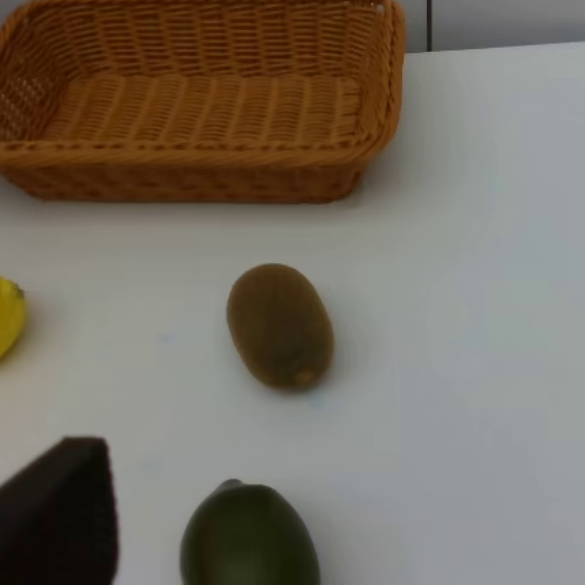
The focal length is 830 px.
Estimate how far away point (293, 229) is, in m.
0.531
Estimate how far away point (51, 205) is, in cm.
55.1
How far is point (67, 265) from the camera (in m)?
0.515
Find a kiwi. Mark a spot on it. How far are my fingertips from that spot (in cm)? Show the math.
Where the fingertips would meet: pixel (394, 466), depth ≈ 12.0 cm
Kiwi: pixel (280, 326), depth ≈ 42.1 cm
Forward = object depth - fingertip depth = 42.1 - 12.0 = 30.1 cm
Right of the fingertips ≈ -5.2 cm
Down from the fingertips ≈ 0.4 cm
Total distance = √(forward² + right² + down²) = √(30.1² + (-5.2)² + 0.4²) = 30.5 cm
